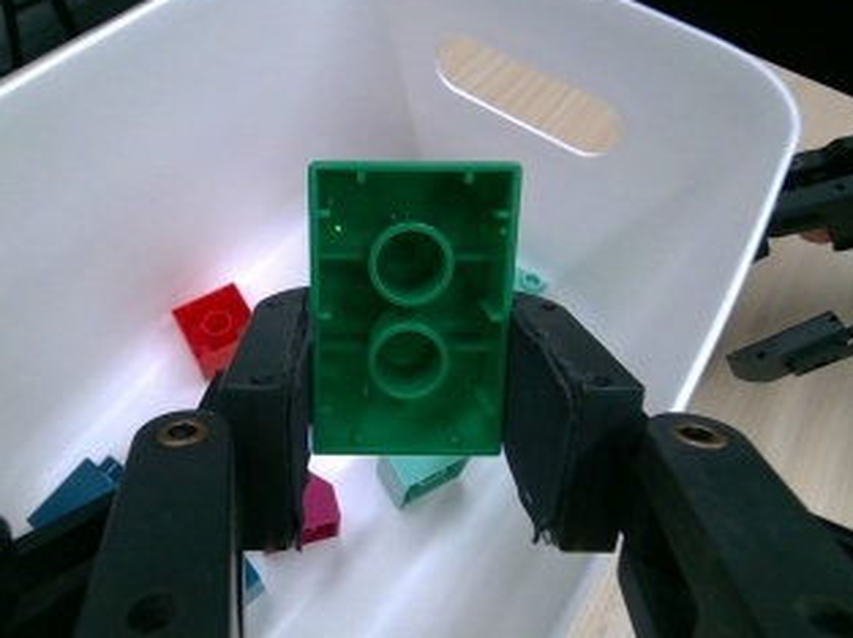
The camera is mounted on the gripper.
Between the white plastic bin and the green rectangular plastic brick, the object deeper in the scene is the white plastic bin.
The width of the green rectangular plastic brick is 3.3 centimeters.
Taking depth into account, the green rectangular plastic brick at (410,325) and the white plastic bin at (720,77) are 16.6 centimeters apart.
